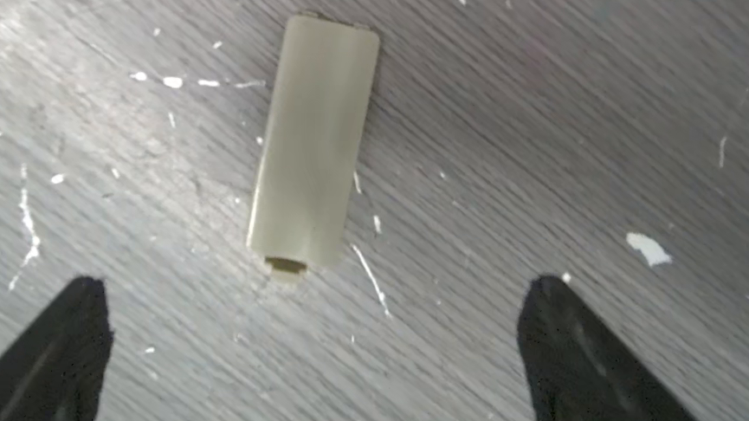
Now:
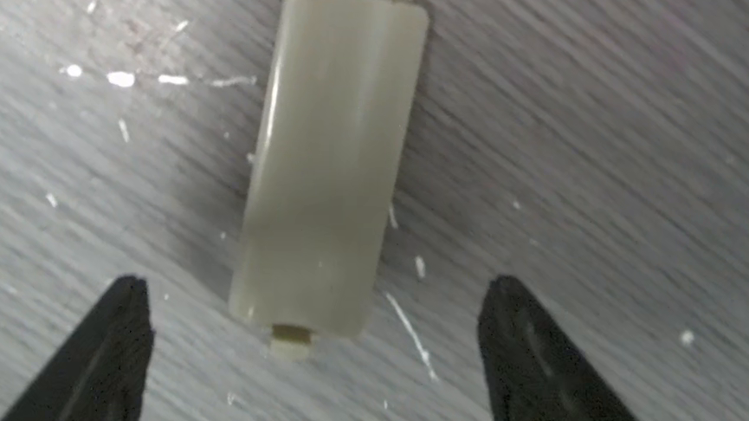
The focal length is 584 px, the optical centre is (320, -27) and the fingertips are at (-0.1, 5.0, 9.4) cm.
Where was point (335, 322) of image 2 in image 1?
[315, 261]
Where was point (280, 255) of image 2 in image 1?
[277, 211]
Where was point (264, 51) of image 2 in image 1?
[271, 63]
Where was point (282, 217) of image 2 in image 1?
[279, 183]
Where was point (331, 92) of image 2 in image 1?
[314, 91]
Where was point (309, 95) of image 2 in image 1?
[300, 94]
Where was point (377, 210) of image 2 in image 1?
[345, 178]
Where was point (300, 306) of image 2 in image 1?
[291, 248]
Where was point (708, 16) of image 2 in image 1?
[558, 41]
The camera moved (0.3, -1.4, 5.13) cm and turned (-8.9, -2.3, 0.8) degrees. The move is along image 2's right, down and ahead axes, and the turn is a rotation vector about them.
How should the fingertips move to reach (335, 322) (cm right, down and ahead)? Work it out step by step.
Match in image 1: (315, 261)
Lens distortion: small
With the camera's turn undone = (315, 261) rotated by (8.9, 2.3, -0.8) degrees = (341, 155)
Parallax in y = 155 - 322 = -167 px
Pixels from centre = 155 - (-27) = 182 px
Depth = (focal length * move down - pixels from centre * move ahead) / parallax = (584 * (-1.4) - 182 * 5.13) / (-167) = (-817.6 - 933.66) / (-167) = -1751.26 / (-167) = 10.5 cm
Right of the camera ~ 0.3 cm
Down from the camera ~ 5.9 cm
From the fingertips = (right, down, depth) - fingertips = (0.3, 5.9, 10.5) - (-0.1, 5.0, 9.4) = (0.4, 0.9, 1.1) cm
If I closed now, would that point be between the fingertips? maybe
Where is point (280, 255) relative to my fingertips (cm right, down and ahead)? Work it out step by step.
Match in image 1: (277, 211)
Lens distortion: small
With the camera's turn undone = (277, 211) rotated by (8.9, 2.3, -0.8) degrees = (305, 111)
Parallax in y = 111 - 255 = -144 px
Pixels from centre = 111 - (-27) = 138 px
Depth = (focal length * move down - pixels from centre * move ahead) / parallax = (584 * (-1.4) - 138 * 5.13) / (-144) = (-817.6 - 707.94) / (-144) = -1525.54 / (-144) = 10.6 cm
Right of the camera ~ -0.7 cm
Down from the camera ~ 4.8 cm
From the fingertips = (right, down, depth) - fingertips = (-0.7, 4.8, 10.6) - (-0.1, 5.0, 9.4) = (-0.6, -0.2, 1.2) cm
If I closed now, would that point be between the fingertips? maybe
